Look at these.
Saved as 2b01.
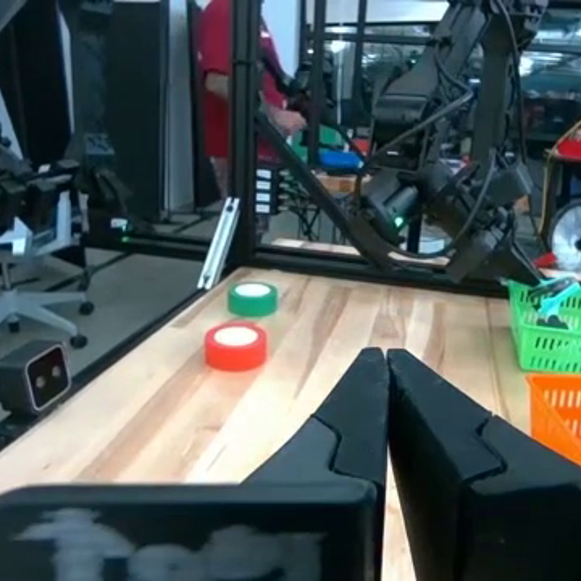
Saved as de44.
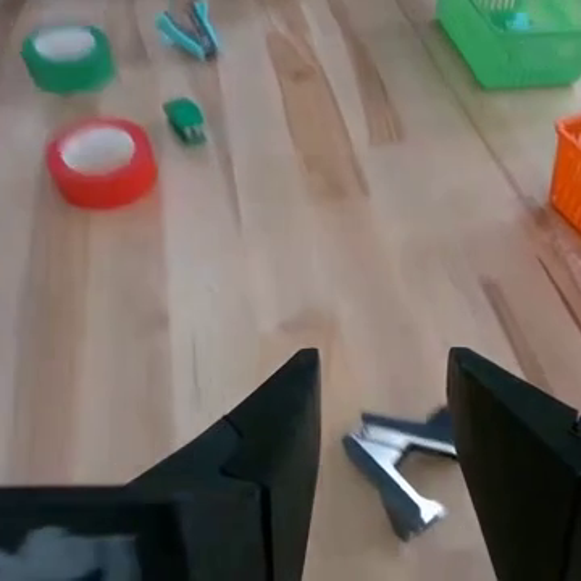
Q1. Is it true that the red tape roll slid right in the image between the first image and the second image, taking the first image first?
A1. no

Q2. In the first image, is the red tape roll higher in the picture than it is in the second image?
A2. no

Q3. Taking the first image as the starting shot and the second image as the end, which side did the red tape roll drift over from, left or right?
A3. right

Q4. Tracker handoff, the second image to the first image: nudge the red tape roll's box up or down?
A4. down

